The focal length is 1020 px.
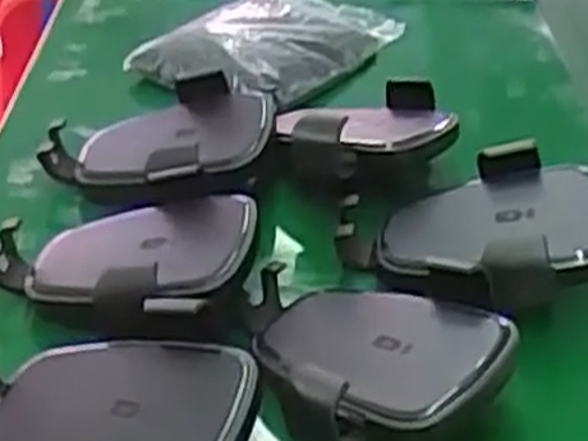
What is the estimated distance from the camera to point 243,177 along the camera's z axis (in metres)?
0.49

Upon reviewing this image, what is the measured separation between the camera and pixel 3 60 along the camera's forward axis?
155.3 centimetres

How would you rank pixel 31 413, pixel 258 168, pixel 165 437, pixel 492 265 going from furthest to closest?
pixel 258 168, pixel 492 265, pixel 31 413, pixel 165 437

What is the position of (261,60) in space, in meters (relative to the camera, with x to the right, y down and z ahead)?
(-0.019, -0.093, 0.590)

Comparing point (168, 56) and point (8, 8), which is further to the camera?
point (8, 8)

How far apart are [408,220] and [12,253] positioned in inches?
7.48

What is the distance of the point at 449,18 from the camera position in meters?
0.69

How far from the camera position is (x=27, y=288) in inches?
17.21

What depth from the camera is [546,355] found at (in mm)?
441

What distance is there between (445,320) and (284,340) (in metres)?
0.06

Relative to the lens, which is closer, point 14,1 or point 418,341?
point 418,341

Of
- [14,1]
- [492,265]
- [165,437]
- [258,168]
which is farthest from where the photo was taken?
[14,1]

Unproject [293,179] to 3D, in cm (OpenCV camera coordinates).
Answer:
(0.0, -2.0, 50.5)

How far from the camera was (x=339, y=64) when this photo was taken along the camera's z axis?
64.0 centimetres

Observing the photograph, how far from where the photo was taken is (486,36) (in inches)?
27.83

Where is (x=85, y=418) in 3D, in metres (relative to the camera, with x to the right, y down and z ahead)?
(-0.076, 0.072, 0.368)

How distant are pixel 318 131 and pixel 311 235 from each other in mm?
56

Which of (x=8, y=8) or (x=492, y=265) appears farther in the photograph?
(x=8, y=8)

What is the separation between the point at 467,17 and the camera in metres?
0.71

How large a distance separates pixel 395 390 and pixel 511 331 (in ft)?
0.16

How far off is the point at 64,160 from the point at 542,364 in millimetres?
256

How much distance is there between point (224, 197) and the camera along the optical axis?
1.523ft

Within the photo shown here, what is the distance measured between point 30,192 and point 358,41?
0.25 m
